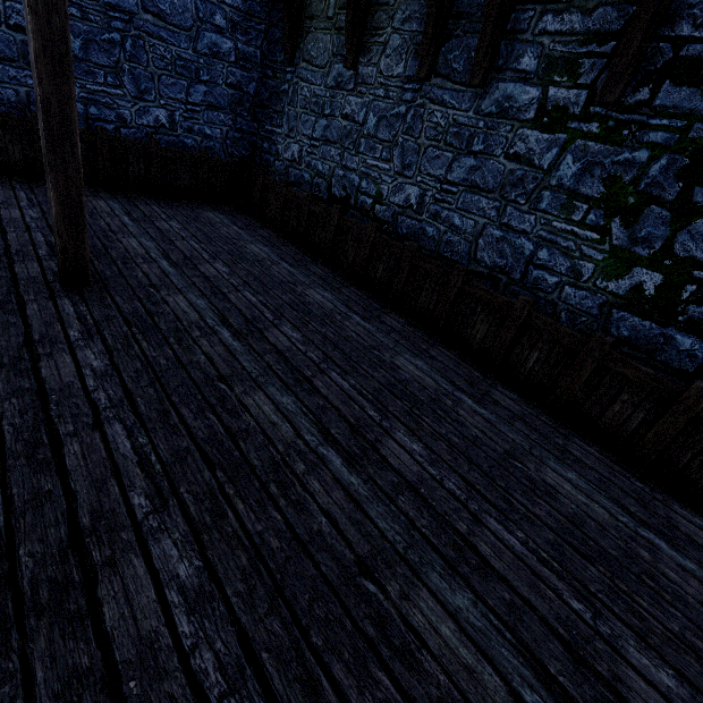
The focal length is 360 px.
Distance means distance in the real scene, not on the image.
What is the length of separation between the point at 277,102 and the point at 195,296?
241 inches

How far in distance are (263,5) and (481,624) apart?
10559mm

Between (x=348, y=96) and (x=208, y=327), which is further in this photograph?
(x=348, y=96)

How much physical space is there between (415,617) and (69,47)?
16.2 feet

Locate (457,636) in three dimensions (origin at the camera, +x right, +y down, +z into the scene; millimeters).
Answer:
(583, 1574, 1987)

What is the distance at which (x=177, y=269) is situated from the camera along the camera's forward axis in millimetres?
5080

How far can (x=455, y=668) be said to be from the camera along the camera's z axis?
1853 mm

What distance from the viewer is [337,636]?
6.01 feet

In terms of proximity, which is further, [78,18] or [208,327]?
[78,18]

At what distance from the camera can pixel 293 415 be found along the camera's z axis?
3156 millimetres

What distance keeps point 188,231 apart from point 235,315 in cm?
318

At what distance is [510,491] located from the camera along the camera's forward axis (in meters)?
3.08

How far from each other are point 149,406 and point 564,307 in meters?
4.69

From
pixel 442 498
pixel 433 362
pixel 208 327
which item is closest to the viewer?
pixel 442 498

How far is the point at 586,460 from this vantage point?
3.78m

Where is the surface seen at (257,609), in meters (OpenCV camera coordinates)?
(-0.48, 1.32, 1.84)

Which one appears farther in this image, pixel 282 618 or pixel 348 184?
pixel 348 184

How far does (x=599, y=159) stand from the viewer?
161 inches

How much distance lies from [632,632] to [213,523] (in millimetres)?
2715

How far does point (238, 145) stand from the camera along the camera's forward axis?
8.70 metres

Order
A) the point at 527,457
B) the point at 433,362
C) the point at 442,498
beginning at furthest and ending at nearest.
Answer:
the point at 433,362 → the point at 527,457 → the point at 442,498

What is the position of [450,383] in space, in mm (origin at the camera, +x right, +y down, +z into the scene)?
(1200, 395, 4400)

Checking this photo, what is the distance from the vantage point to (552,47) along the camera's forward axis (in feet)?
14.0
